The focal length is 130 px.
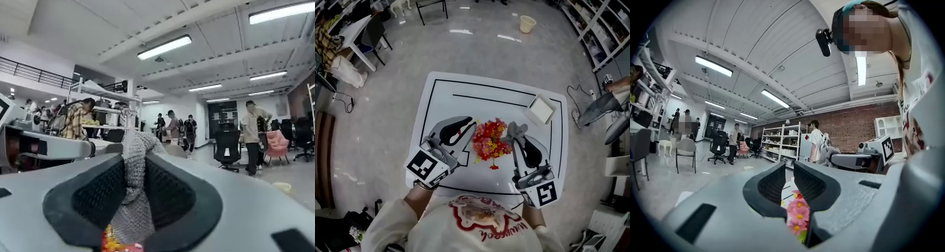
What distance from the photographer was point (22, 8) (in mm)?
1060

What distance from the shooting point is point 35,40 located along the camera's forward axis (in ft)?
6.343

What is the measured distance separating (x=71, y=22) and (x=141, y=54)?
1.617 metres

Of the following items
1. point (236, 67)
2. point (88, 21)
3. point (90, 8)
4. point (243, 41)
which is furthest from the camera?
point (236, 67)

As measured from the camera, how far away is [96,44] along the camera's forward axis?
260.5 centimetres

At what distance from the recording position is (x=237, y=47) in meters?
2.800

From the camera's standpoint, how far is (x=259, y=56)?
3200mm

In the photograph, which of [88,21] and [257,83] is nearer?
[88,21]

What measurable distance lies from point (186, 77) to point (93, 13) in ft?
12.229

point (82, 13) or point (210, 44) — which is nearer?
point (82, 13)

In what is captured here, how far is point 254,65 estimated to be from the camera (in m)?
3.726

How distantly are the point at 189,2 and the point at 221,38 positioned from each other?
4.495ft

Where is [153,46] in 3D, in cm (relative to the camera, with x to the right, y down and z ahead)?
(-6.6, -189.0, 285.5)

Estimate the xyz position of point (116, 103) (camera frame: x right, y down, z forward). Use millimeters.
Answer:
(-1143, -594, 3618)

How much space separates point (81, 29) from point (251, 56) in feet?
13.784

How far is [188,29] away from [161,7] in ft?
2.658

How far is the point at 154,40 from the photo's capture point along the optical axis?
103.57 inches

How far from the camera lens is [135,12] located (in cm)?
171.0

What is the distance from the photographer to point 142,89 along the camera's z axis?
5010 mm

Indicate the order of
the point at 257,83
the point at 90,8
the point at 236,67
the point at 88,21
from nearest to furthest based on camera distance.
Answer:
1. the point at 90,8
2. the point at 88,21
3. the point at 236,67
4. the point at 257,83

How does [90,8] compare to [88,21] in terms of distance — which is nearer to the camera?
[90,8]

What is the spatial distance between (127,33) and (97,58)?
1.451 metres

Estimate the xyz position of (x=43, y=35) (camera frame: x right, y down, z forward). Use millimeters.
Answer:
(-2629, -1934, 1956)
